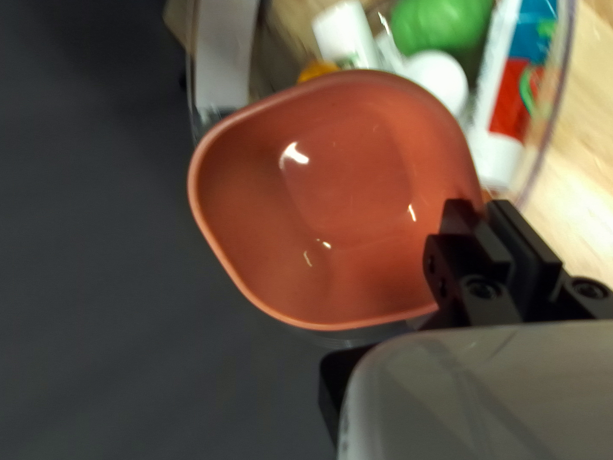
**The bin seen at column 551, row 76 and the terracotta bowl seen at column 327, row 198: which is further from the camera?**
bin

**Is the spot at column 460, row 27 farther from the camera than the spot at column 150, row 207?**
nope

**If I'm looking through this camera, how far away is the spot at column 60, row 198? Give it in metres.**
0.477

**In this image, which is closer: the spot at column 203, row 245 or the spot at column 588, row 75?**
spot at column 588, row 75

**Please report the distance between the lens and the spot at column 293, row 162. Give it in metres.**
0.187

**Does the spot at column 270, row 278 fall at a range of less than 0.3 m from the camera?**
yep

